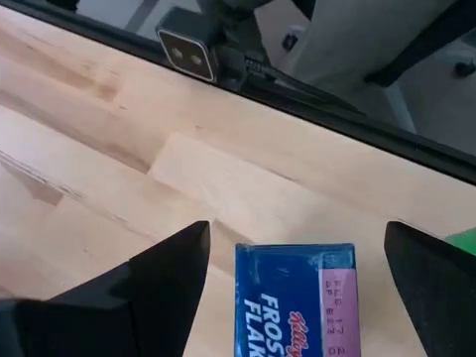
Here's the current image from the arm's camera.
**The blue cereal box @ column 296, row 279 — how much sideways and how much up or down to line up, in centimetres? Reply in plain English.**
Aligning the claw with the blue cereal box @ column 296, row 279 in the gripper's frame takes 0.2 centimetres to the left and 1.6 centimetres down.

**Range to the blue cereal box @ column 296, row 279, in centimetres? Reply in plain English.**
Measured from the camera, the blue cereal box @ column 296, row 279 is 11.4 centimetres away.

